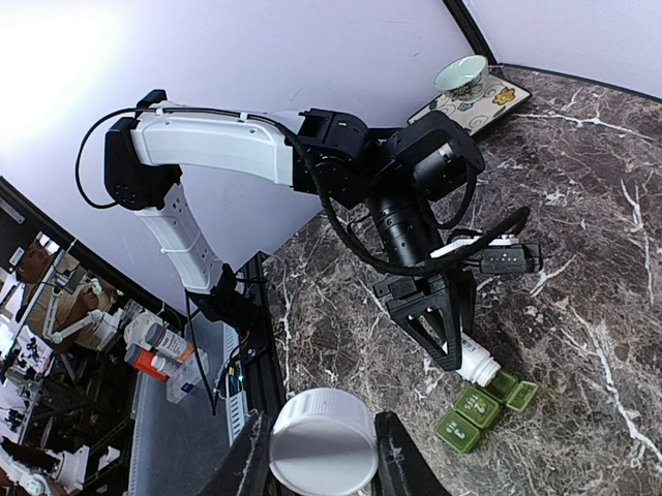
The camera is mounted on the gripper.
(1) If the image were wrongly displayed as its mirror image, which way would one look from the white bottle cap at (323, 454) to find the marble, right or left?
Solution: left
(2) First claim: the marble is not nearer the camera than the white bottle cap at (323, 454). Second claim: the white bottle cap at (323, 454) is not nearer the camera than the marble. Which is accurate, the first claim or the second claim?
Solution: the first claim
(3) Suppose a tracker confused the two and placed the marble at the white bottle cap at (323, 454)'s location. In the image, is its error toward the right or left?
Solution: left
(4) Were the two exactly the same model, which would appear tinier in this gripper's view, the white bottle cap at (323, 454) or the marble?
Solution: the marble
